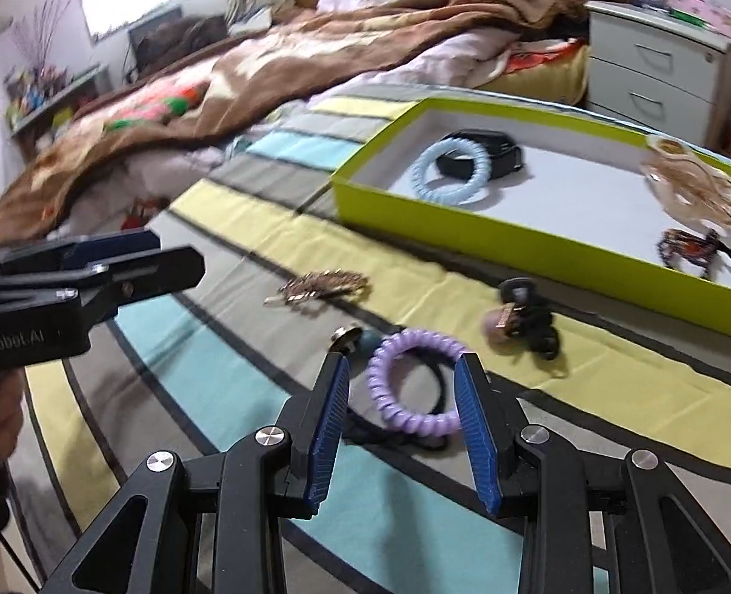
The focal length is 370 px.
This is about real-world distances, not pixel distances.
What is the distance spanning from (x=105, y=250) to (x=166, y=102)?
0.762 meters

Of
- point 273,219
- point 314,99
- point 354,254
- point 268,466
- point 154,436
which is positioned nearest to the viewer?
point 268,466

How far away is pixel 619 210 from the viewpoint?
20.4cm

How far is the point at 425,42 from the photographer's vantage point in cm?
67.9

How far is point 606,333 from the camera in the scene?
15.5cm

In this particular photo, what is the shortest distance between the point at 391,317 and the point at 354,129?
0.778 feet

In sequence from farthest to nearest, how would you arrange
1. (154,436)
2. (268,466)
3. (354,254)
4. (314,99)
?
(314,99)
(354,254)
(154,436)
(268,466)

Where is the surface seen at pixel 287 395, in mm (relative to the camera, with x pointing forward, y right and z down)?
(171, -38, 47)

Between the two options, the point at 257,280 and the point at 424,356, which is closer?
the point at 424,356

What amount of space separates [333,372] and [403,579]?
0.086 metres

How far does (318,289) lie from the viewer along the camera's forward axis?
0.209 meters

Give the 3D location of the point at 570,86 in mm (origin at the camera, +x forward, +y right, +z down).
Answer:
(788, 553, -571)

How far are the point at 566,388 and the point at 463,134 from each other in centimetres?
20.8

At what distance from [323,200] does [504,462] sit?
230 mm

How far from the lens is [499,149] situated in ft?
0.841

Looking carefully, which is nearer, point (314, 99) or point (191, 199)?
point (191, 199)

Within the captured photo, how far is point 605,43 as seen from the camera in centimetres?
65.3

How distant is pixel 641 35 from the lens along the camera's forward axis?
547 millimetres

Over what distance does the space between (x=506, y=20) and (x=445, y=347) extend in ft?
3.198

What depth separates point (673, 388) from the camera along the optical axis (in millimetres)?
126

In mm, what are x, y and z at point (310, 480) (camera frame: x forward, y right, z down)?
(74, -13, 40)

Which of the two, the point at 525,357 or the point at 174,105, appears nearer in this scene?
the point at 525,357

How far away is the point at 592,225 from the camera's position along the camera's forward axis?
0.200m
